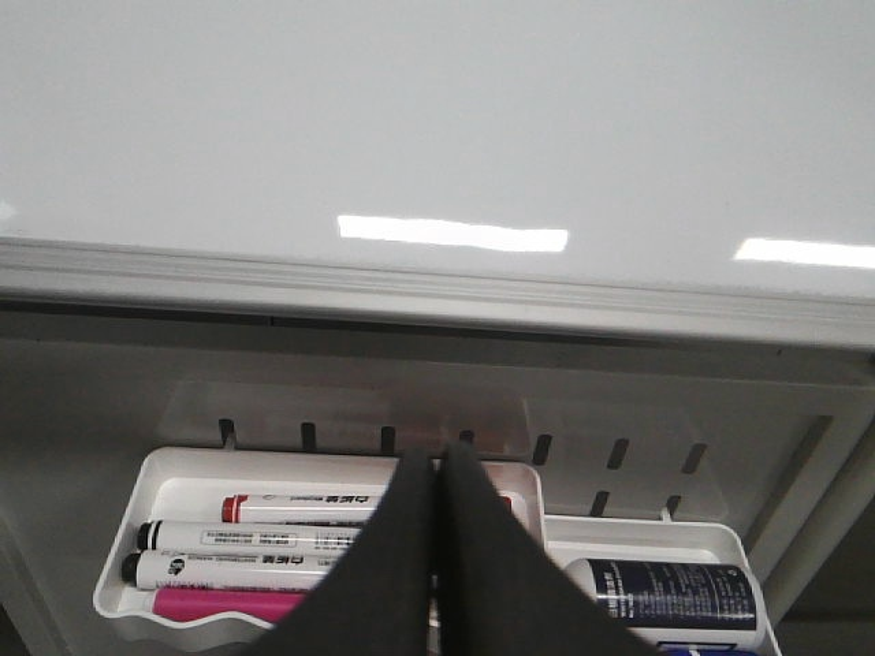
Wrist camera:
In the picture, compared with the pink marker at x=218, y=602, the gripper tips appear higher.
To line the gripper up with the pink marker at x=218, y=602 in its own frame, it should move 97mm left and 151mm down.
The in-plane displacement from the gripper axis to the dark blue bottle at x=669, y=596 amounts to 113mm right and 176mm down.
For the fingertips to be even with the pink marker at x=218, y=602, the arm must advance 135mm.
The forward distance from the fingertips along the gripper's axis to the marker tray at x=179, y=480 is 192mm.
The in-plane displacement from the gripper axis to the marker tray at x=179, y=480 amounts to 131mm left and 127mm down.
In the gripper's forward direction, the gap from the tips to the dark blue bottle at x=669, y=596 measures 161mm.
